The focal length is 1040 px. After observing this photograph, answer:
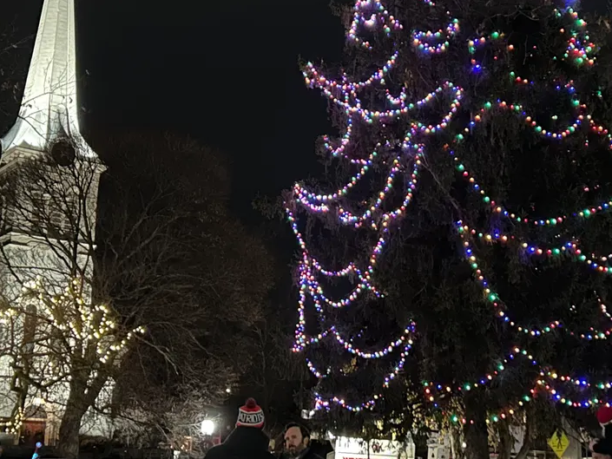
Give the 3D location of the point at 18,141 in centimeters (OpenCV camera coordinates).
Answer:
(-1378, -422, 5070)

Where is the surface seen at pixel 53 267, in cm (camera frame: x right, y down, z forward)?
(-875, 131, 3669)

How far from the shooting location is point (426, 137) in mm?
22635

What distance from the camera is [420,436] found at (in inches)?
941

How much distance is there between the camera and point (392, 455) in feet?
107

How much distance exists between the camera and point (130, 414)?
40.0 metres

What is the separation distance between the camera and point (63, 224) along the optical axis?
3666 cm

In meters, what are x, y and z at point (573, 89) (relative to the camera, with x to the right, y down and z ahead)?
(5.85, -3.06, 22.50)

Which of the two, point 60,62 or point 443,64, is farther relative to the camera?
point 60,62

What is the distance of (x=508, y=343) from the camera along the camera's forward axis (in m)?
21.2

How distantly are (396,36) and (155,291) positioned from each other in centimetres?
1552

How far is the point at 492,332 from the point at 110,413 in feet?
62.9

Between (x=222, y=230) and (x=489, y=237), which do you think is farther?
(x=222, y=230)

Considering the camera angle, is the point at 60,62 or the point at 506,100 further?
the point at 60,62

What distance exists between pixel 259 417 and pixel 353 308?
15.9 metres

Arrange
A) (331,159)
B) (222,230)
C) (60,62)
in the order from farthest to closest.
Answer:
1. (60,62)
2. (222,230)
3. (331,159)

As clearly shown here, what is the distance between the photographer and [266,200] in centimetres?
2516

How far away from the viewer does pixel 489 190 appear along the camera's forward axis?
71.7ft

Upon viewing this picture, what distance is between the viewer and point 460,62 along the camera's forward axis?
22.6 metres

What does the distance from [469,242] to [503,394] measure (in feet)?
10.3

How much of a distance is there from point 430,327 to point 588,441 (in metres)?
7.12

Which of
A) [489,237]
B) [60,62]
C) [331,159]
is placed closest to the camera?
[489,237]

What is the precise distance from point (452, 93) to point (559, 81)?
7.81ft
